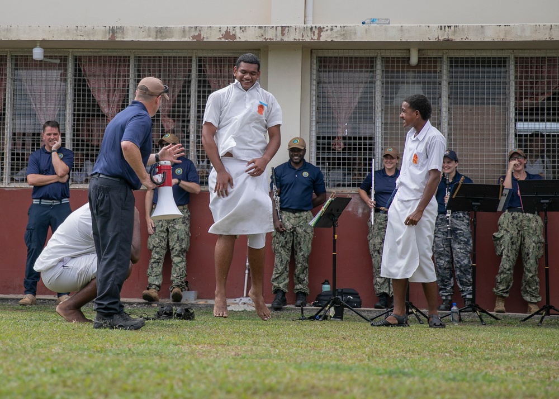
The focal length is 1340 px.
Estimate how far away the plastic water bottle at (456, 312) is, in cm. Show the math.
Endpoints: (455, 302), (455, 323)
Actual span ~ 23.5 cm
Span in pixels = 323 - 302 = 21 px
Distance from the camera = focal length * actual span / span in pixels = 1340 * 23.5 / 21 = 1499.5 cm
